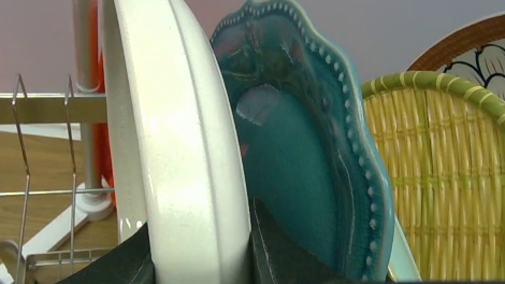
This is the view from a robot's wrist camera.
Question: What forward distance along the gripper's axis separates the fingertips from the petal-patterned plate @ (x=313, y=166)?
Answer: Estimated 0.4 inches.

Question: how far left or right do the fingers have to go to be in line with the white plate @ (x=172, y=133)
Answer: Just about 0.3 inches left.

Question: Which side of the fingers is the petal-patterned plate @ (x=313, y=166) on, and how far over?
Answer: 1.4 inches right or so.

